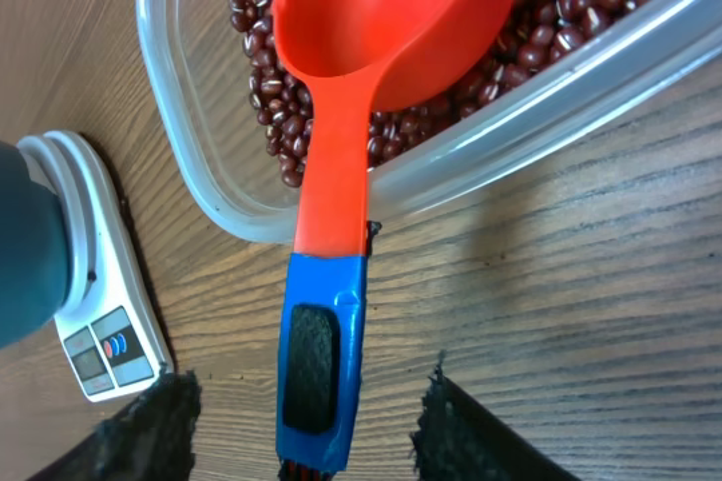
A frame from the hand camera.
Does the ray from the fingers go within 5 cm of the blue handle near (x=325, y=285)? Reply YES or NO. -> YES
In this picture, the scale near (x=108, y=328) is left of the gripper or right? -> left
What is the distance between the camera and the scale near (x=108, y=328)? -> roughly 32.7 cm
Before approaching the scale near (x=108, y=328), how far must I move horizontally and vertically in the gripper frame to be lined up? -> 15.7 cm left, 12.6 cm down
